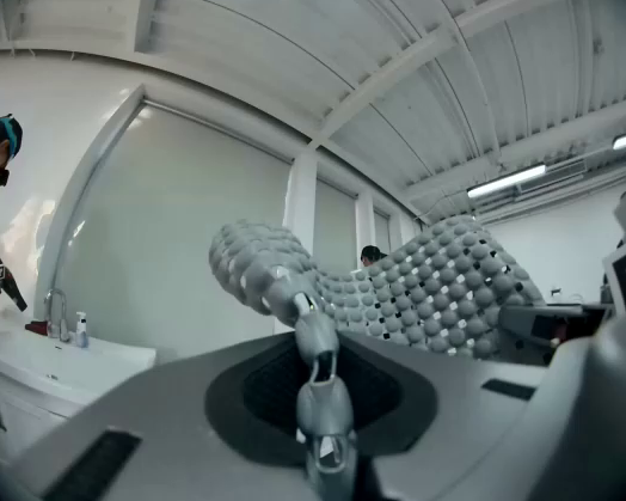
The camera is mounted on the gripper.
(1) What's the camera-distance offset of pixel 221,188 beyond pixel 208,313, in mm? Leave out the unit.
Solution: 192
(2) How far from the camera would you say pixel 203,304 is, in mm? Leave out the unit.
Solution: 1065
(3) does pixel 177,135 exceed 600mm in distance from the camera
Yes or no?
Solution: yes
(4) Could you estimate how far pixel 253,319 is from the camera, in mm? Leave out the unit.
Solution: 1247
